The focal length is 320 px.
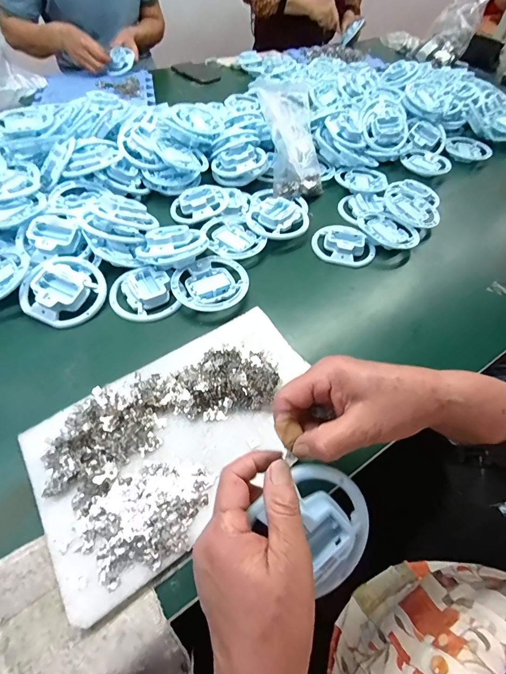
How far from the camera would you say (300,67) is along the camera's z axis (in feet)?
3.301

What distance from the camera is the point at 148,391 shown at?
352 mm

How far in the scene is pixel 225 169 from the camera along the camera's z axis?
2.059ft

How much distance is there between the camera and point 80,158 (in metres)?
0.544

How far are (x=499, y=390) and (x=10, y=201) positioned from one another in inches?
25.93

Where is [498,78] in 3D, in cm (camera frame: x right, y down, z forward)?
(81.8, -85.9, 108.1)

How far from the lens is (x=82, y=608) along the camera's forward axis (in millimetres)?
247

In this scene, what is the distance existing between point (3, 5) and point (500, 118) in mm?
1422

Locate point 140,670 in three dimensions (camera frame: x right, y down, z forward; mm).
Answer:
(-84, 251, 244)

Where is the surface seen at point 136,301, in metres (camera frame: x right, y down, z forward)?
(-0.157, -0.047, 0.438)

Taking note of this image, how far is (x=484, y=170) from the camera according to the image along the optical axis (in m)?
0.753

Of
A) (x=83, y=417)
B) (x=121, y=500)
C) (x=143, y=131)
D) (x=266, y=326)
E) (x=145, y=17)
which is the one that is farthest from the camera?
(x=145, y=17)

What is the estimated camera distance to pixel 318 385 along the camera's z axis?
24.4 centimetres

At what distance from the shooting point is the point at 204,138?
0.647 m

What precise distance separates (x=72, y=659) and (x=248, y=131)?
79.1 centimetres

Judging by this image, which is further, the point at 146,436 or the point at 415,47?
the point at 415,47

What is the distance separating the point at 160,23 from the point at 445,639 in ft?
5.580

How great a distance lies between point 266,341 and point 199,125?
20.71 inches

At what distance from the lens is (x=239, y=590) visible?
0.612 feet

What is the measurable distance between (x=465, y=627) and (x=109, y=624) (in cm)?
29.2

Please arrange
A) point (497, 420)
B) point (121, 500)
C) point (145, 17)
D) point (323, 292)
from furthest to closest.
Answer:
1. point (145, 17)
2. point (323, 292)
3. point (121, 500)
4. point (497, 420)

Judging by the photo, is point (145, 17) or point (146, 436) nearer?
point (146, 436)

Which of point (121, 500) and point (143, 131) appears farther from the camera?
point (143, 131)
